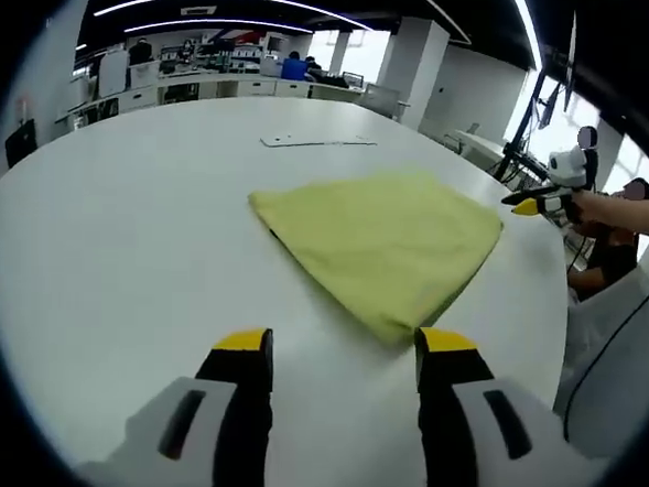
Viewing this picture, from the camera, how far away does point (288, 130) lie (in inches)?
19.08

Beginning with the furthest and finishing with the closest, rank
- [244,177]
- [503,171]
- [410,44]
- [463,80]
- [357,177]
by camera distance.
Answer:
[463,80] → [410,44] → [503,171] → [357,177] → [244,177]

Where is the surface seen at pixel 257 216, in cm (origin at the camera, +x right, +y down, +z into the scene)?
(-7.4, -2.9, 24.6)

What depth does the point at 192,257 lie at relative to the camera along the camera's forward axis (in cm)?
18.8

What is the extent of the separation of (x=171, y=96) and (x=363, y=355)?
5046 millimetres

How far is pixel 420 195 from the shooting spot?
349mm

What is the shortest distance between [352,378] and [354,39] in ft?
22.177

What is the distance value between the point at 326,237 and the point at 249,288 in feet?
0.307

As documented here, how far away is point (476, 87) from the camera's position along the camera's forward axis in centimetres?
318.2

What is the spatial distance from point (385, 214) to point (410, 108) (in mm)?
4416

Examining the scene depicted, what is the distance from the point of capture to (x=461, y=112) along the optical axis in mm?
3682

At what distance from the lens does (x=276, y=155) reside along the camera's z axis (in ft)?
1.214

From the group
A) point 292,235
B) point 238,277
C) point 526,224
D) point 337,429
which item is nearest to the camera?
point 337,429

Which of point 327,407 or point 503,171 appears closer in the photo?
point 327,407

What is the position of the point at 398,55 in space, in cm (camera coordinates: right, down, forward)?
(133.0, -356.0, 317.6)

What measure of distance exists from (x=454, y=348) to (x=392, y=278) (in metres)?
0.126

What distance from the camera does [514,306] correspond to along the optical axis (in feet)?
0.677

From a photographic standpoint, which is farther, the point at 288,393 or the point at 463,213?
the point at 463,213

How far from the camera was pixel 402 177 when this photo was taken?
1.254 ft

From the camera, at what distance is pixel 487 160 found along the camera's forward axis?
1764 millimetres

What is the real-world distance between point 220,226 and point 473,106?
5.261 metres

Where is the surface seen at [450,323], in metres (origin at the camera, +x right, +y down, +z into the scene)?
(0.114, 0.075, 0.182)

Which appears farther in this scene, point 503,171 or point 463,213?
point 503,171
